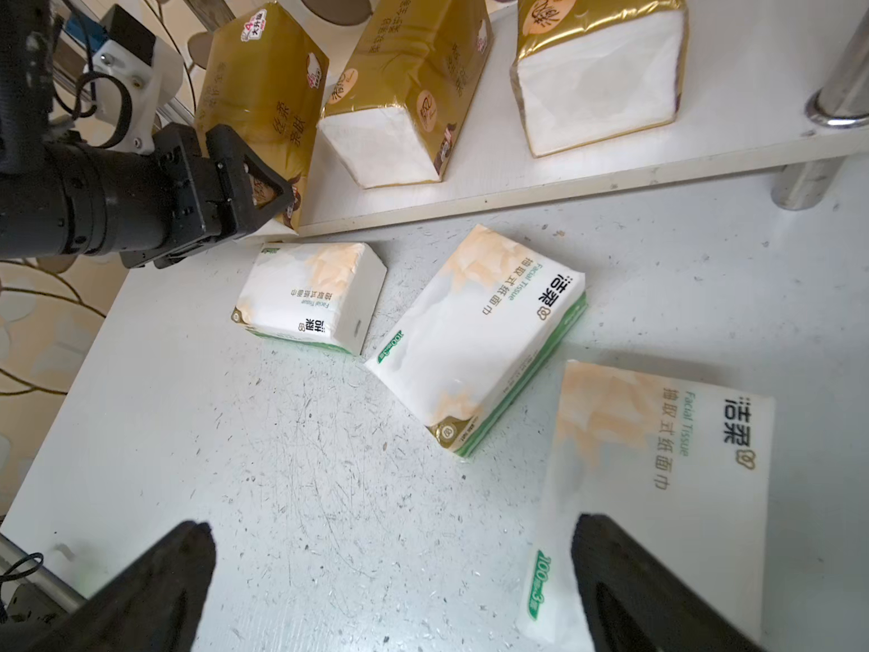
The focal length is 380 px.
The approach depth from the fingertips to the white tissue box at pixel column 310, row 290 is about 25.6 cm.
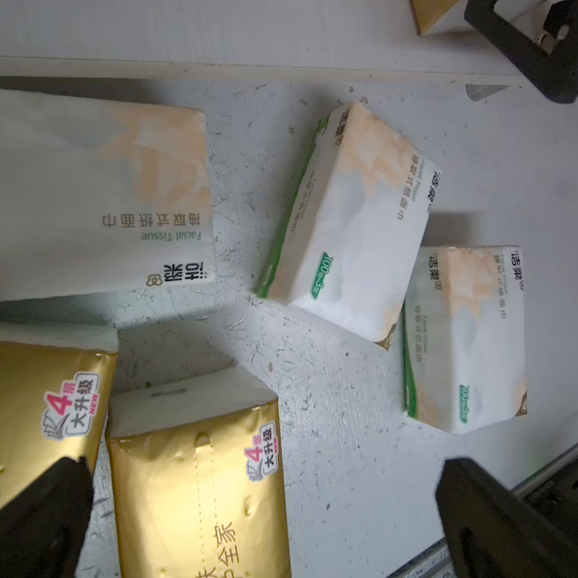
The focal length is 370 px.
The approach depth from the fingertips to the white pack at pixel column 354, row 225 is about 15.5 cm.
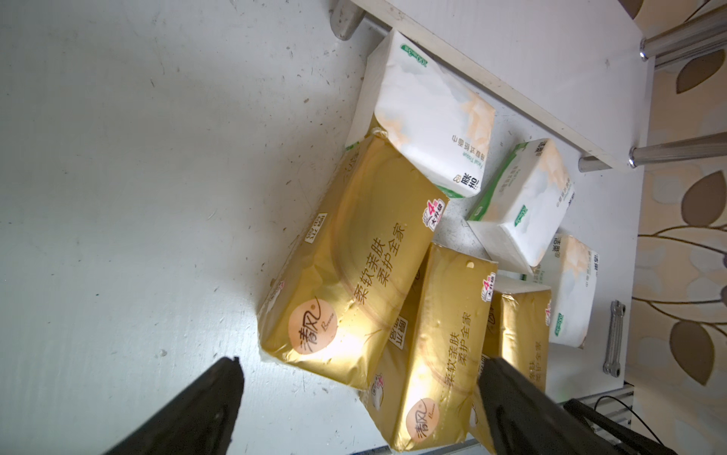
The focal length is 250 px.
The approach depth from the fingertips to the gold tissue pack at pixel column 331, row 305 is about 6.0 cm.
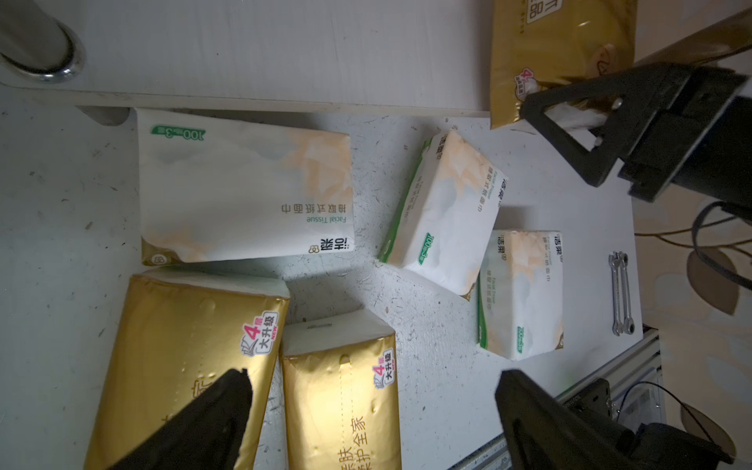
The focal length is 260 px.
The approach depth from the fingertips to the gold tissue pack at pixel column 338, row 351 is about 6.6 cm.
